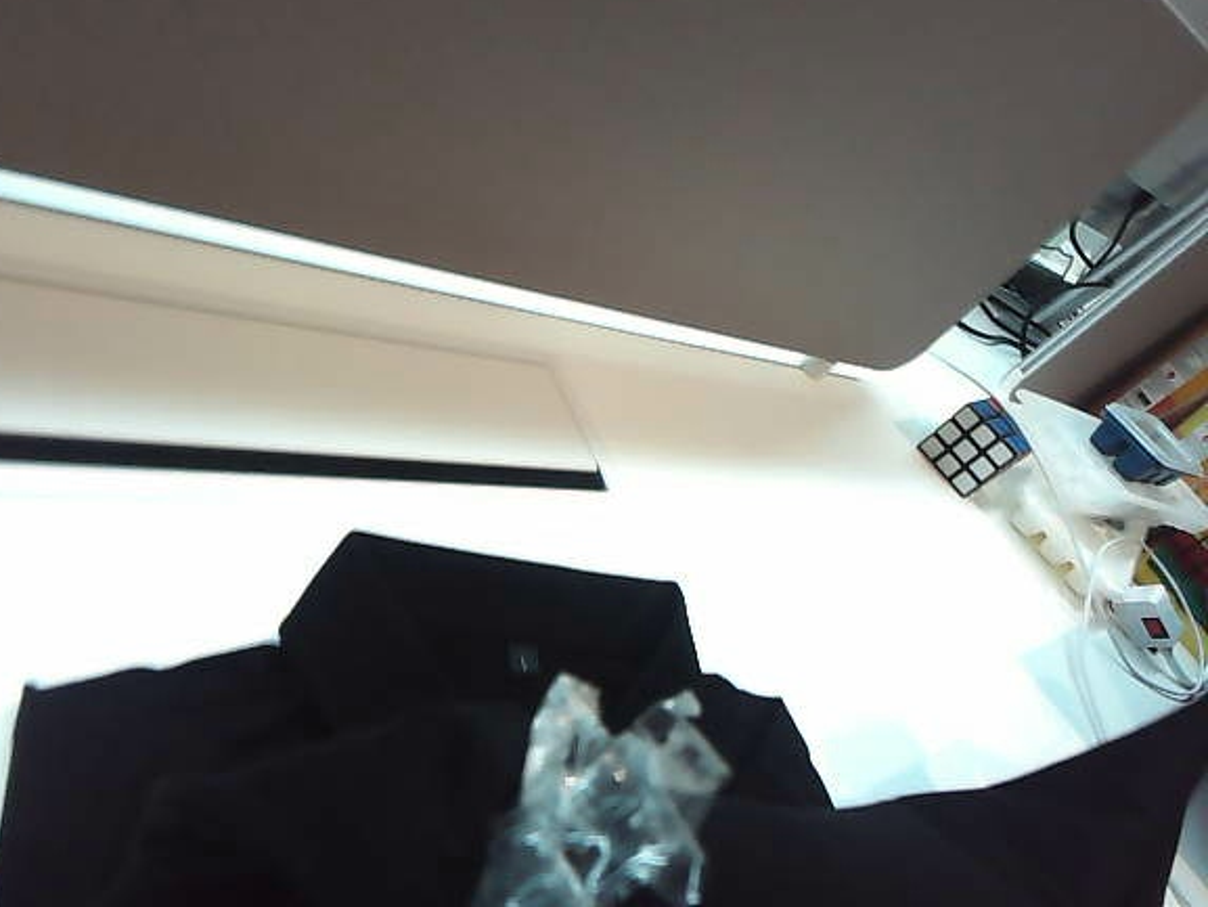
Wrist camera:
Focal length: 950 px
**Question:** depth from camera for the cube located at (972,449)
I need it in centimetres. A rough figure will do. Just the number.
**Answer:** 81

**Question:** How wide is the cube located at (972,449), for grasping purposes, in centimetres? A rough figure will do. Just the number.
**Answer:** 7

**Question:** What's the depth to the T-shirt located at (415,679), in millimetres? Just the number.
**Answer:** 348

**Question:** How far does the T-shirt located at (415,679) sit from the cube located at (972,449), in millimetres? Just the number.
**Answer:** 613

